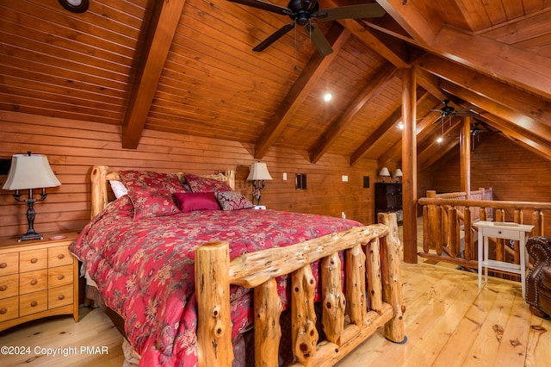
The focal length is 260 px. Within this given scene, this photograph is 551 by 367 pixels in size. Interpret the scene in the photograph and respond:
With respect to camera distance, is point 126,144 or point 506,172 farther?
point 506,172

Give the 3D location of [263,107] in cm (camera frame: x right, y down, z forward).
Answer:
(-17, -110, 375)

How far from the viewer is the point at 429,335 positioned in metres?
1.83

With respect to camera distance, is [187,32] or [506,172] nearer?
[187,32]

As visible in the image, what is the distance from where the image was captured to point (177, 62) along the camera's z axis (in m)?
2.71

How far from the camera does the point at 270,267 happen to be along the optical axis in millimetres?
1091

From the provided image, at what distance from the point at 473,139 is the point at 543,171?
1909mm

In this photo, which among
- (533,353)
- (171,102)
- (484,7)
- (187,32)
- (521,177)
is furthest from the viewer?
(521,177)

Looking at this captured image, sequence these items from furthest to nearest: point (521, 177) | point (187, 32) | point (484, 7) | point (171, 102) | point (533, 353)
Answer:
point (521, 177) → point (171, 102) → point (187, 32) → point (484, 7) → point (533, 353)

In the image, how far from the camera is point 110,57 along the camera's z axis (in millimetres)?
2379

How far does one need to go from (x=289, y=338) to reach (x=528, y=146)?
869 centimetres

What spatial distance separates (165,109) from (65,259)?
1.81 m

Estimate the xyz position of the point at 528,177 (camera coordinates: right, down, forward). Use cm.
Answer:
(743, -19, 764)

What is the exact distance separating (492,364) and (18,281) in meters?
3.16

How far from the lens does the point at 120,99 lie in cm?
272

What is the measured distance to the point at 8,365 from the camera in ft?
5.25

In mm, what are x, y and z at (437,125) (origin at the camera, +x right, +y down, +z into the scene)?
(4218, -1511, 6754)

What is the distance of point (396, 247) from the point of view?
1.82 m

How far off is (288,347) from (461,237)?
17.7 feet

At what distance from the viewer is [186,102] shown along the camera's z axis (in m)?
3.13

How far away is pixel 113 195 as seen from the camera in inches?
110

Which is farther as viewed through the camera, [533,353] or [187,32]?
[187,32]

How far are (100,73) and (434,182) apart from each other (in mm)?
10179
